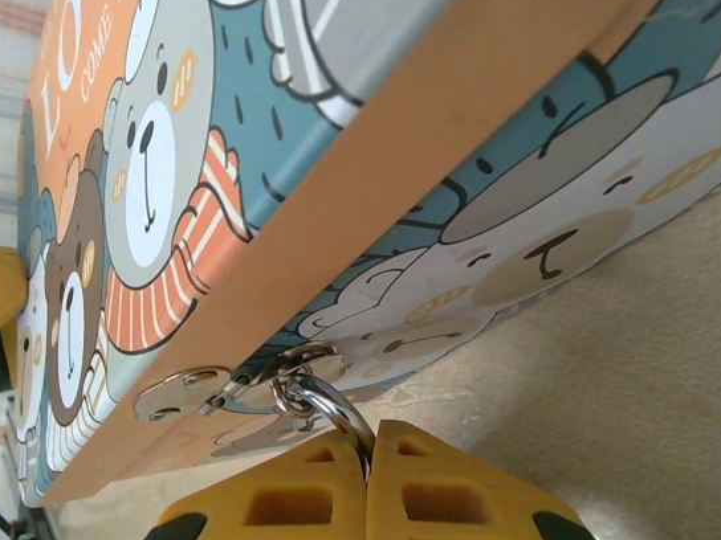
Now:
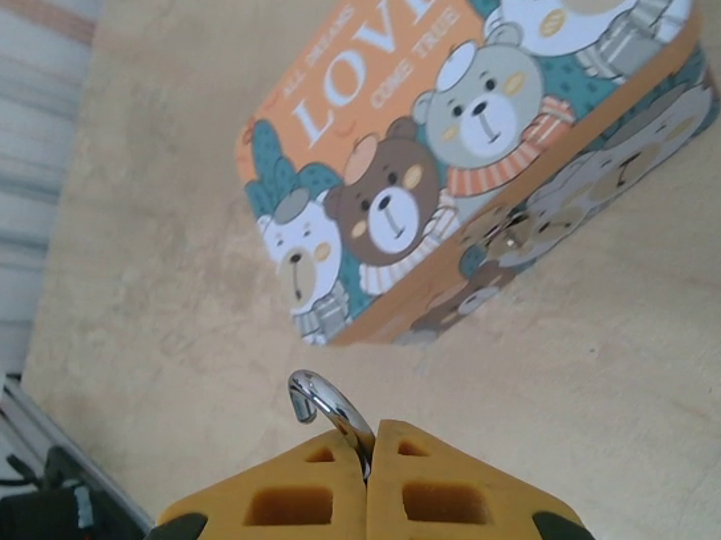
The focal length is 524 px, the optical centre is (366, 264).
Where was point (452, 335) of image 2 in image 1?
hidden
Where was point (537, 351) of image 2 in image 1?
hidden
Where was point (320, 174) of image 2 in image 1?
[48, 210]
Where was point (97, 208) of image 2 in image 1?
hidden
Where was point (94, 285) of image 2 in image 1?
hidden
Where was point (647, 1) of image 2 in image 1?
out of view
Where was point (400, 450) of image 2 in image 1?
on the gripper
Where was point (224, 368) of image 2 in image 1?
hidden
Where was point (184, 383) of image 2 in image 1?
hidden
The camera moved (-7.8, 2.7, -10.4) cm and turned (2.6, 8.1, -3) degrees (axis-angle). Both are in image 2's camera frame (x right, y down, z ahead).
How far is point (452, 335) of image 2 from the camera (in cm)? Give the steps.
Match in image 1: hidden, so can't triangulate
Estimated depth ≈ 25.3 cm
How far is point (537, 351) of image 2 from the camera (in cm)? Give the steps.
Match in image 1: hidden, so can't triangulate
Estimated depth ≈ 22.4 cm
